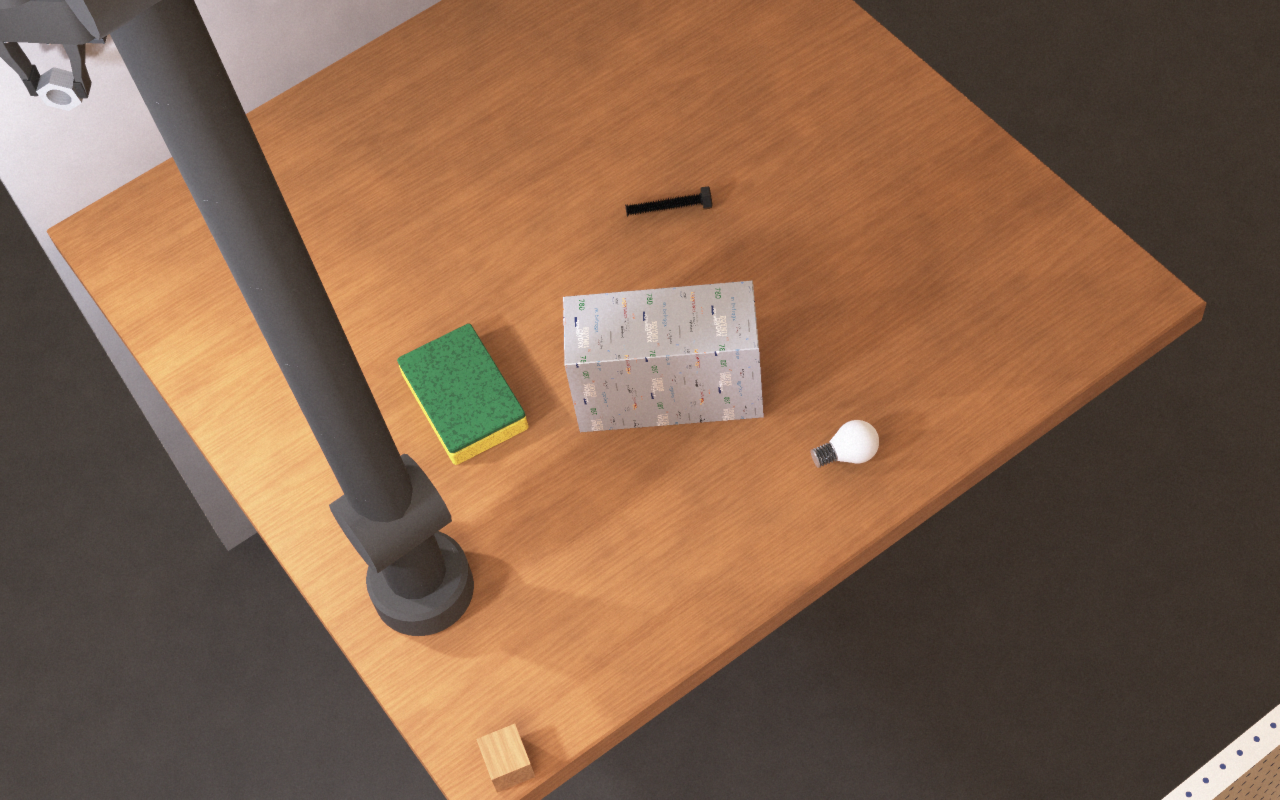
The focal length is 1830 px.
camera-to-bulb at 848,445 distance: 147 cm.
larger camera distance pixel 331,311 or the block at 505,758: The block at 505,758.
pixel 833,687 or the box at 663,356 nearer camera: The box at 663,356.
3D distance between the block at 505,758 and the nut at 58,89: 66 cm.
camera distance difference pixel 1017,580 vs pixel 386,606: 70 cm.
